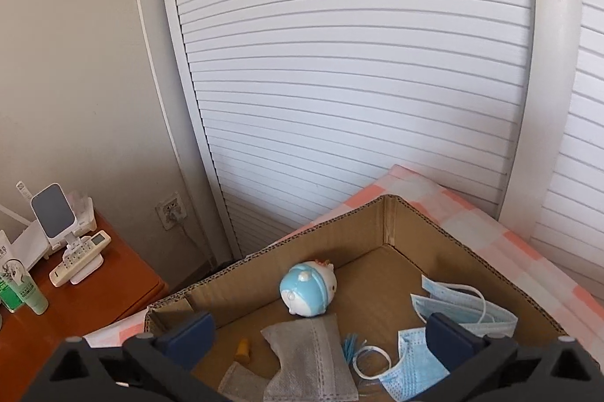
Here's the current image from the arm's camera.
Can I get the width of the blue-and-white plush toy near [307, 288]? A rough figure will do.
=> Somewhere near 47 mm.
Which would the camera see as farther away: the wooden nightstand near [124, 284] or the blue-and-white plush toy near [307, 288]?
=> My answer is the wooden nightstand.
